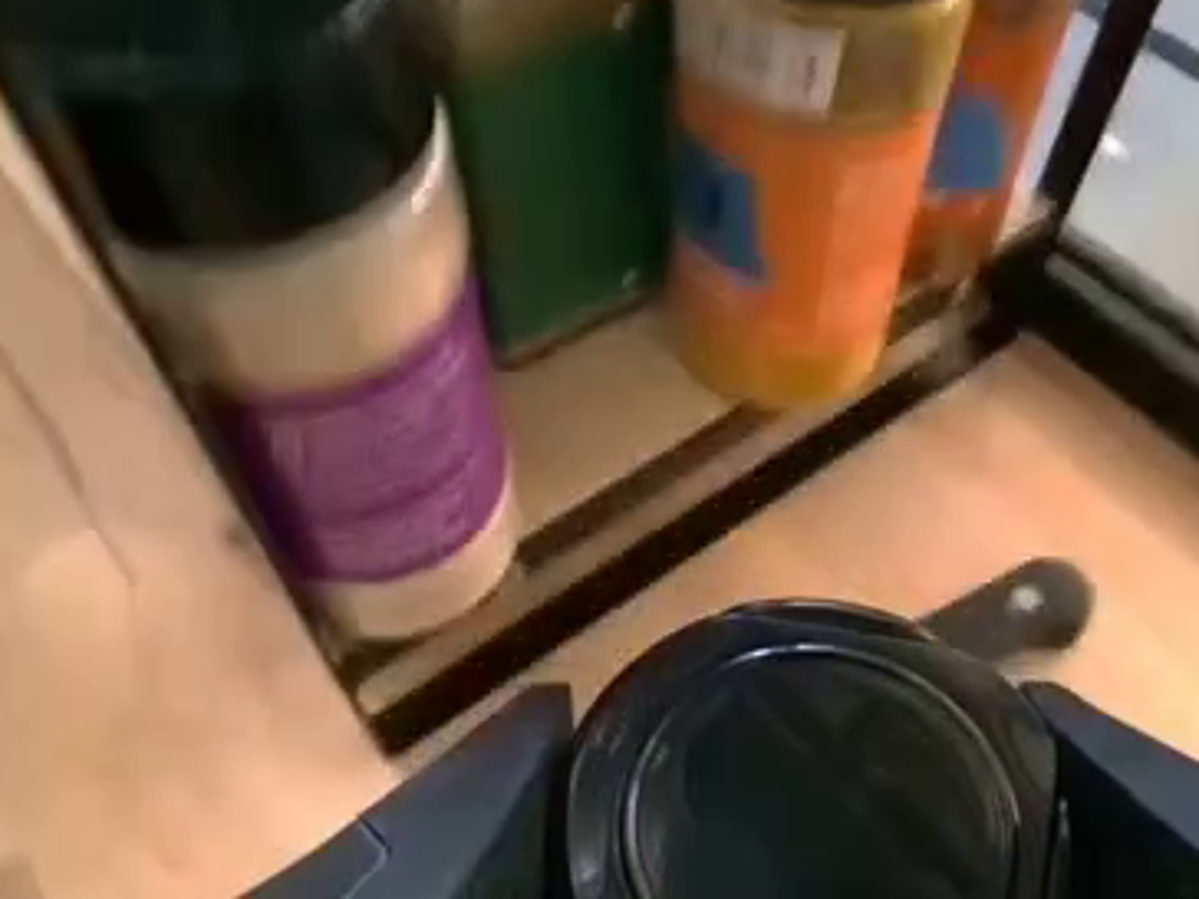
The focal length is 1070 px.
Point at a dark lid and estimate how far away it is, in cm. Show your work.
Location: (225, 83)
Edge pixels: (21, 98), (433, 98)
Size in pixels = 433 - 21 = 412 px
True size ~ 4.2 cm
Depth = focal length * true size / size in pixels = 1070 * 4.2 / 412 = 10.9 cm
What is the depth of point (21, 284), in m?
0.300
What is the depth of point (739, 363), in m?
0.216
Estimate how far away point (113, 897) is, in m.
0.212
